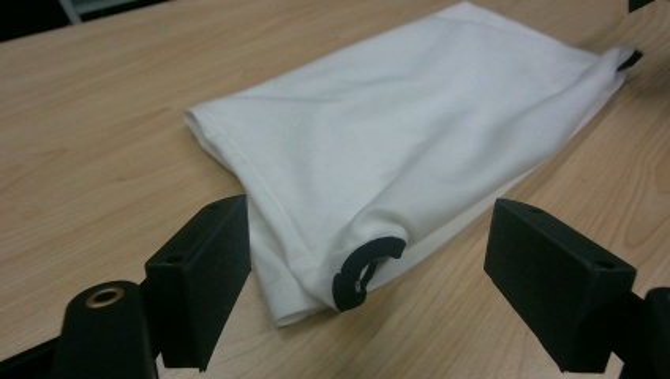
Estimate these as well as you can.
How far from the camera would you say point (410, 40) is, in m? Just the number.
0.305
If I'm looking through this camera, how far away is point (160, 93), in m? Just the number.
0.271
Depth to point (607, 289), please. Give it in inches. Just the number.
2.5
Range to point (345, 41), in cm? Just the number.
33.4
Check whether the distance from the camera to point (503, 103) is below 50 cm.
Yes.
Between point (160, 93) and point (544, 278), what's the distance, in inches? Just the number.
11.2
